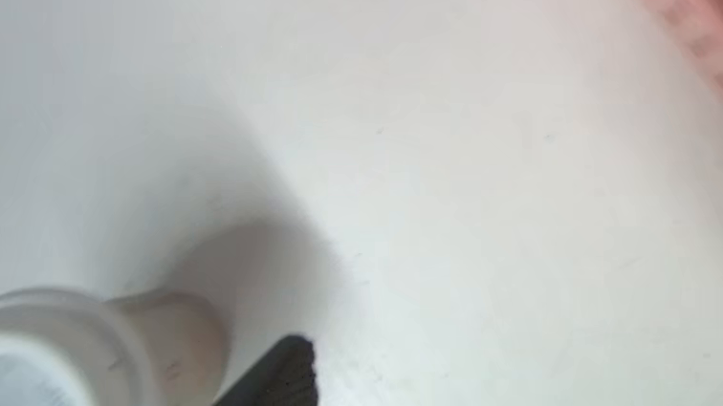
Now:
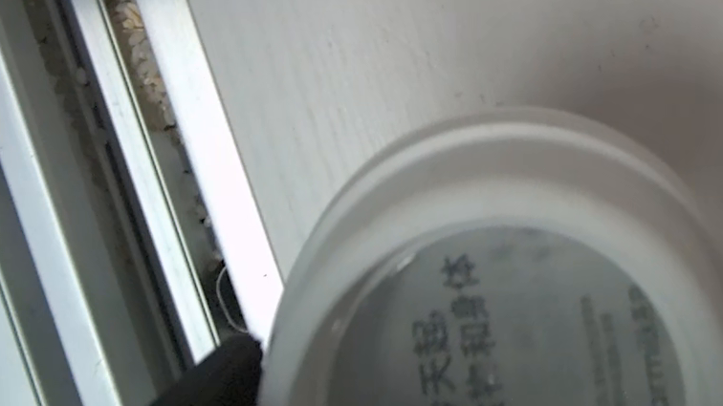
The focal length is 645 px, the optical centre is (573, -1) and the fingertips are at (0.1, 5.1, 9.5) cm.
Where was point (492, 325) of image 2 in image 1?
out of view
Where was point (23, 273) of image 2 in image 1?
out of view
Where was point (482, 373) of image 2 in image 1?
out of view
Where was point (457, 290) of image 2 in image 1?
out of view
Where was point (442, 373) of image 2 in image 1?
out of view
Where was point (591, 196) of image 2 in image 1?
[25, 333]
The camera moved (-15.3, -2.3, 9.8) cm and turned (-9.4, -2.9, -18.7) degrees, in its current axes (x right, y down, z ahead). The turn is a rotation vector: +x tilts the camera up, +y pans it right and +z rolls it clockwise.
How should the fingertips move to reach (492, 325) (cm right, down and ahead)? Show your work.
In image 1: out of view, so can't triangulate
Depth by eye: about 8.8 cm
Right of the camera: about -1.1 cm
Down from the camera: about 4.2 cm
Offset = (right, down, depth) - fingertips = (-1.1, 4.2, 8.8) - (0.1, 5.1, 9.5) = (-1.2, -0.9, -0.7) cm
Would the fingertips close on that exact spot? maybe
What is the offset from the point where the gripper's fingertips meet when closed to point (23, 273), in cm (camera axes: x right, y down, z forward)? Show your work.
In image 1: out of view, so can't triangulate
Depth by eye: about 15.6 cm
Right of the camera: about -13.4 cm
Down from the camera: about 6.2 cm
Offset = (right, down, depth) - fingertips = (-13.4, 6.2, 15.6) - (0.1, 5.1, 9.5) = (-13.5, 1.1, 6.1) cm
Would the fingertips close on that exact spot? no
